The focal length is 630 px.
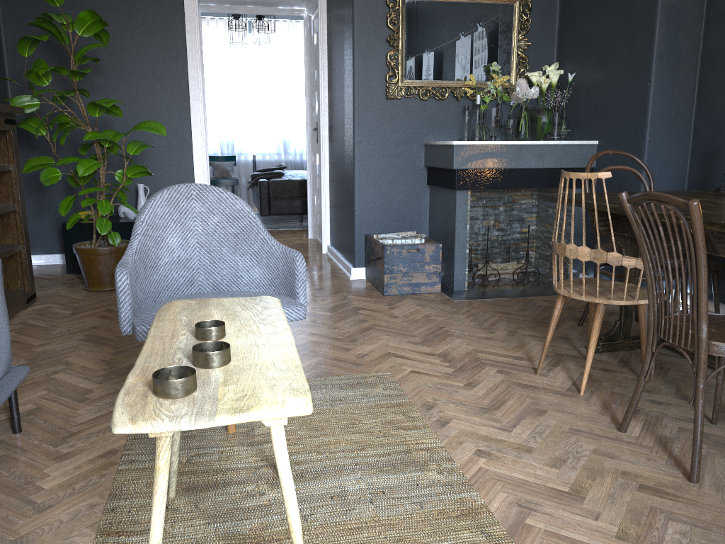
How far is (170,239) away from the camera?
229cm

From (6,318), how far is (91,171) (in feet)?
6.93

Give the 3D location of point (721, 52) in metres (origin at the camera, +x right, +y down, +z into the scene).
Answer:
(1.96, -1.25, 3.43)

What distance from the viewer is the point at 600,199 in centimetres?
262

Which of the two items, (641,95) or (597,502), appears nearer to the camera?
(597,502)

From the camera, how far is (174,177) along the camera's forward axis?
5.24 m

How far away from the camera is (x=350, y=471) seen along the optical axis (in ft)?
6.11

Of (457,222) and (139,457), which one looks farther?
(457,222)

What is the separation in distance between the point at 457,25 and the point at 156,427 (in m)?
4.04

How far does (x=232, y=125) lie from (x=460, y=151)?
6398 millimetres

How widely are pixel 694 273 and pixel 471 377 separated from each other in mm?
1087

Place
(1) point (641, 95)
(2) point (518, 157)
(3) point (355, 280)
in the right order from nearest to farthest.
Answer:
1. (1) point (641, 95)
2. (2) point (518, 157)
3. (3) point (355, 280)

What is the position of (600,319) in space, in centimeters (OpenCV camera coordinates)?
(91, 14, 241)

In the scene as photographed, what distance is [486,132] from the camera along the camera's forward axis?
4437mm

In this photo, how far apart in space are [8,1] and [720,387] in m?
5.29

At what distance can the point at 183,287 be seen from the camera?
2.34 metres

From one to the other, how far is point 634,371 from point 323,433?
1418mm

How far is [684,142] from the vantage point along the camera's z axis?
367 cm

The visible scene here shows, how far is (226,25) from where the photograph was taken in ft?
30.3

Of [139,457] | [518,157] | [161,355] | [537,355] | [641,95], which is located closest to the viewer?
[161,355]

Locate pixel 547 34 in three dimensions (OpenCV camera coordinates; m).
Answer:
(1.33, -1.77, 4.50)

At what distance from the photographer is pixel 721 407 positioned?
2.31 meters

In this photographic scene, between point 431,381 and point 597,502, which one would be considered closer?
point 597,502
